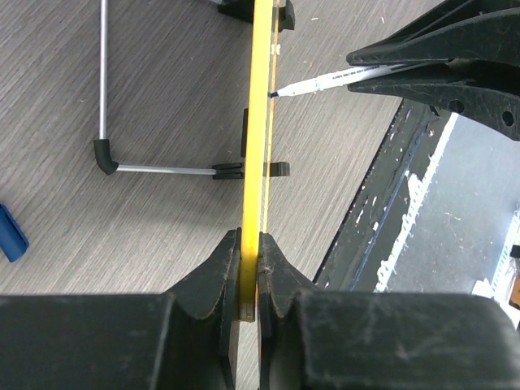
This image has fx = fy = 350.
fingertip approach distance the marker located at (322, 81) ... 12.9 centimeters.
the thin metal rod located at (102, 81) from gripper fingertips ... 17.8 centimeters.
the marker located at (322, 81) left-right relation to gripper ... Right.
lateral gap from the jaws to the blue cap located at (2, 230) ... 15.4 centimeters left.
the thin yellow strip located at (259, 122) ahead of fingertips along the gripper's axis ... 0.9 centimeters.
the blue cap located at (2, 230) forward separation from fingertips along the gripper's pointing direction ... 4.2 centimeters.
